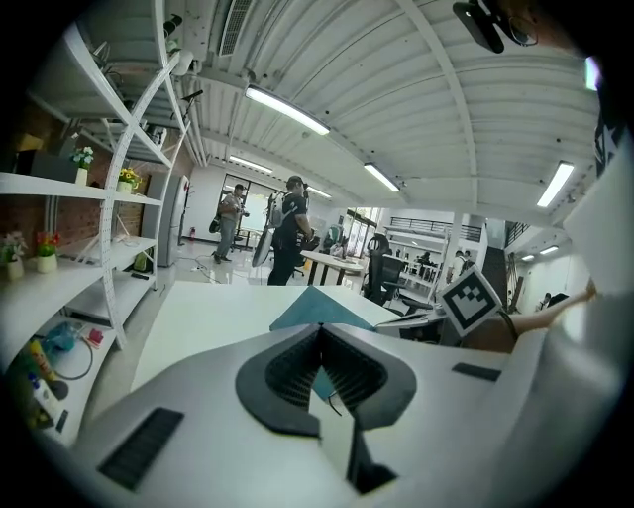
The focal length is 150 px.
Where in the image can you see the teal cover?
[314,309]

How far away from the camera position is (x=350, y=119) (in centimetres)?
178.3

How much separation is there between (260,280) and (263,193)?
3.45 metres

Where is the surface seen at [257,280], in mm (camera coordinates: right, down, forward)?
(-1107, 530, 2614)

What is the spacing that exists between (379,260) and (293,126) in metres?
2.75

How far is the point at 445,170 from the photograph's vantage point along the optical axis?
2.08m

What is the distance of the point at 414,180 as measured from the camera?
2798 millimetres

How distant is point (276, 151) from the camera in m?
3.22

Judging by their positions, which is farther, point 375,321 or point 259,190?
point 259,190

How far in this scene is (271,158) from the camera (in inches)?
133.89

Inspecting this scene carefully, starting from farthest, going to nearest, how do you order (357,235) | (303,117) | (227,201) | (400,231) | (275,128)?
(357,235)
(400,231)
(227,201)
(275,128)
(303,117)

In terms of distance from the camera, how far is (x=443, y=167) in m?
2.03

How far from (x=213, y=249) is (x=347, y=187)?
440.9 centimetres

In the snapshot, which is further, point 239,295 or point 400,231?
point 400,231

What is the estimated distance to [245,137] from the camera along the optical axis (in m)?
2.71

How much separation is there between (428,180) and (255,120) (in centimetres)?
367.3

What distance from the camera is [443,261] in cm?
306.5

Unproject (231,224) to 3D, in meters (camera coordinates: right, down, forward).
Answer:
(-1.855, -0.579, 2.946)
